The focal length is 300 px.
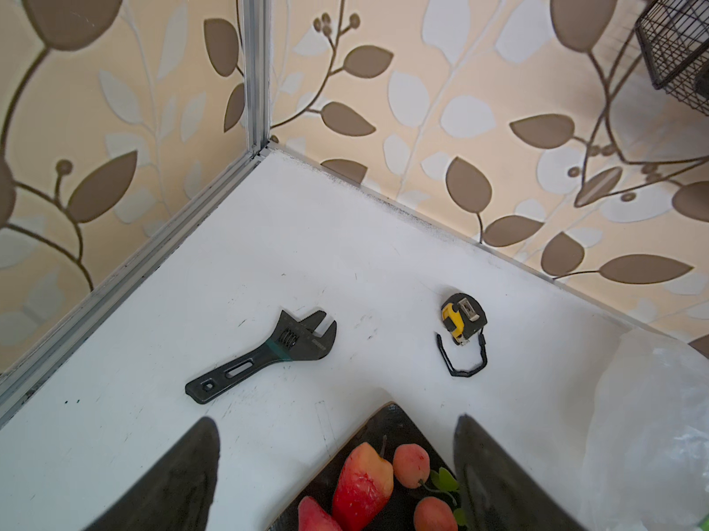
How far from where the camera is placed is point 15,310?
318mm

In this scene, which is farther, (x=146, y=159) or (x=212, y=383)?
(x=146, y=159)

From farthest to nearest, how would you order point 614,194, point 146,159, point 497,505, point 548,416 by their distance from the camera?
point 614,194, point 548,416, point 146,159, point 497,505

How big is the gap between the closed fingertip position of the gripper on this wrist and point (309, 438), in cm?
29.5

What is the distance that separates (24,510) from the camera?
0.256 metres

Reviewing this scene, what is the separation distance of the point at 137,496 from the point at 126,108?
0.431 metres

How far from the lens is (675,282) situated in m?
0.550

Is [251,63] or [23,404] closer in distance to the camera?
[23,404]

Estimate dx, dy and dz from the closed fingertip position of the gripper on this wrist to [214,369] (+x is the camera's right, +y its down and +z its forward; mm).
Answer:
(-165, 67, 256)

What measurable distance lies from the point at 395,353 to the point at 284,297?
0.179 m

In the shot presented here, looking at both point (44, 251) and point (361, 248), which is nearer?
point (44, 251)

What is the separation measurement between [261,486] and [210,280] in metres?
0.253

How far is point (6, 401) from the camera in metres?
0.311

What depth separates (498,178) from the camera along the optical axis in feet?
1.748

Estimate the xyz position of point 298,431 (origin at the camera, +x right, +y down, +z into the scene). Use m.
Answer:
(-0.068, 0.185, 0.349)

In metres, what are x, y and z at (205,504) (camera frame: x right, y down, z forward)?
(-0.043, 0.064, 0.082)

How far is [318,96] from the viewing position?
0.545 m

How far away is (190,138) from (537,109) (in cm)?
53.5

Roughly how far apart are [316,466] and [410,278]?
0.972 feet

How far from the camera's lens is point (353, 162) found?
0.612 m

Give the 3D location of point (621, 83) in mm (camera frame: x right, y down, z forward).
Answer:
(339, -218, 398)

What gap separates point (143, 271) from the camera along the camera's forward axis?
44.0 cm

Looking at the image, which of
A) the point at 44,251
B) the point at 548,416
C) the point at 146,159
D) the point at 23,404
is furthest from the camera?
the point at 548,416

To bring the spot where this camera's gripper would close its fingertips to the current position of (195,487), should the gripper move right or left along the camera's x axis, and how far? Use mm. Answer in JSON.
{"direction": "left", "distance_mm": 37}

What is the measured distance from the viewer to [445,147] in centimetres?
52.8

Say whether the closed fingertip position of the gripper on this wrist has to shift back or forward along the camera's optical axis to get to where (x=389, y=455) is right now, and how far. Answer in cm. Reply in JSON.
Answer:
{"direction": "forward", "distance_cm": 25.2}

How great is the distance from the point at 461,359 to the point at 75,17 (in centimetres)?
58.1
